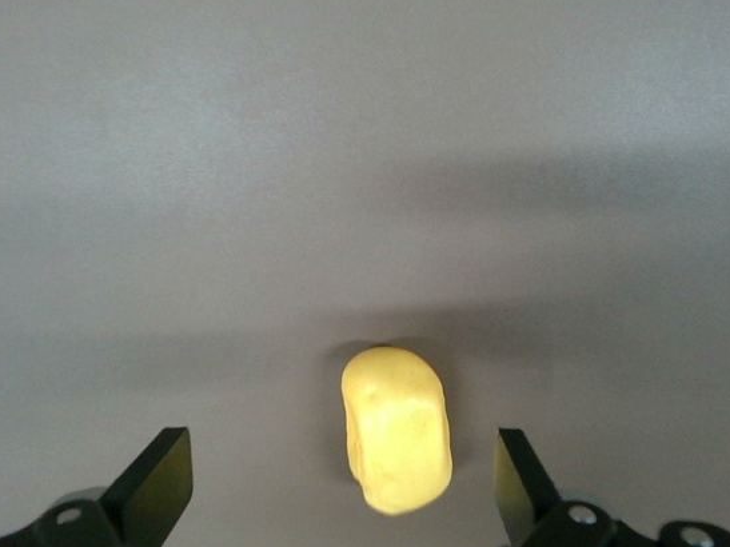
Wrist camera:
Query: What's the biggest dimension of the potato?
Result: 7.6 cm.
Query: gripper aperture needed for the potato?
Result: 4.8 cm.
